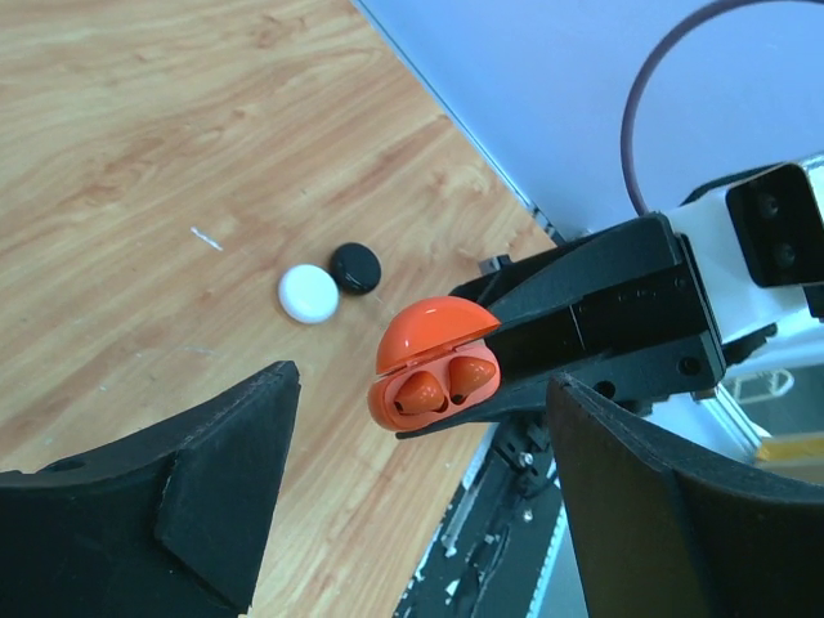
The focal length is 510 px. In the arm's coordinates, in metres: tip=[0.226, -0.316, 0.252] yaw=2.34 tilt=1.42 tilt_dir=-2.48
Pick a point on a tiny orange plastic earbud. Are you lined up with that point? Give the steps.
Tiny orange plastic earbud: pixel (470, 372)
Where the gripper would land if lowered straight down: (381, 395)
Gap right in the picture ~ 0.029 m
Gap up in the picture ~ 0.012 m
Picture right, in the arm's axes = (cos(yaw), sin(yaw)) = (cos(2.34), sin(2.34)) = (-0.696, 0.718)
Picture up, in the arm's axes = (-sin(yaw), cos(yaw)) = (-0.718, -0.696)
Move = gap right * picture right + gap up * picture up = 0.029 * (-0.696, 0.718) + 0.012 * (-0.718, -0.696) = (-0.029, 0.012) m
New position = tip + move = (0.226, -0.316) + (-0.029, 0.012) = (0.197, -0.304) m
Distance to move = sqrt((-0.029)**2 + 0.012**2) = 0.031 m
Lined up (within 0.02 m)? 0.031 >= 0.02, so no
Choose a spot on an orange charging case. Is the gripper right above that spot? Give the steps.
Orange charging case: pixel (435, 366)
Where the gripper would land if lowered straight down: (381, 395)
Gap right in the picture ~ 0.017 m
Gap up in the picture ~ 0.013 m
Picture right, in the arm's axes = (cos(yaw), sin(yaw)) = (cos(2.34), sin(2.34)) = (-0.696, 0.718)
Picture up, in the arm's axes = (-sin(yaw), cos(yaw)) = (-0.718, -0.696)
Move = gap right * picture right + gap up * picture up = 0.017 * (-0.696, 0.718) + 0.013 * (-0.718, -0.696) = (-0.021, 0.003) m
New position = tip + move = (0.226, -0.316) + (-0.021, 0.003) = (0.205, -0.313) m
Distance to move = sqrt((-0.021)**2 + 0.003**2) = 0.021 m
Lined up (within 0.02 m)? 0.021 >= 0.02, so no
